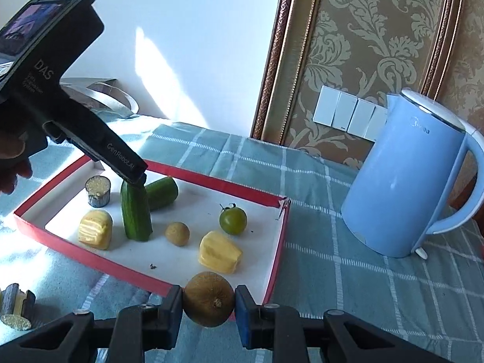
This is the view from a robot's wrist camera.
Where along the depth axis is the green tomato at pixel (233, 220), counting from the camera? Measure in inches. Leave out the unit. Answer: 14.1
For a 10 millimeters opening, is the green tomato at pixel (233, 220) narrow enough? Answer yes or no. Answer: No
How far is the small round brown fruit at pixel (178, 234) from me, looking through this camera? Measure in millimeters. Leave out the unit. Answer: 339
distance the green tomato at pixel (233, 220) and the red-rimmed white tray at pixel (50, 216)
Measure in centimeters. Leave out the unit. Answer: 24.3
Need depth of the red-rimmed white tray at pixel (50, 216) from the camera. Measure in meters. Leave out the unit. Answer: 0.354
